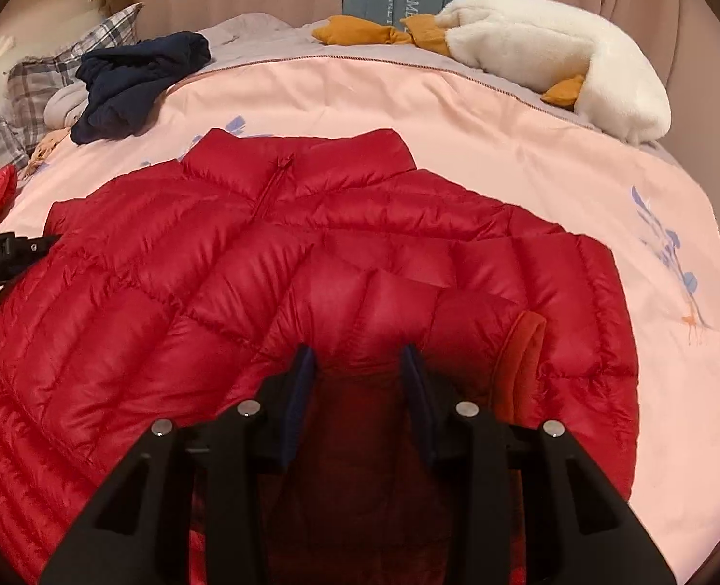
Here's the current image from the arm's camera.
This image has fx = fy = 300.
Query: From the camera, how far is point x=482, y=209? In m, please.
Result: approx. 0.168 m
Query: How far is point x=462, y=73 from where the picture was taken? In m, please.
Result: approx. 0.292 m
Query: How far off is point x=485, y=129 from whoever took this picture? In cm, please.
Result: approx. 29.0 cm
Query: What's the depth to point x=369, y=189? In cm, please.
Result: approx. 18.2 cm
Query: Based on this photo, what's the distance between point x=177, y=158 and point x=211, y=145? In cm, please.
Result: approx. 9.0 cm
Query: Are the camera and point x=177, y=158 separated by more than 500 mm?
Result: no
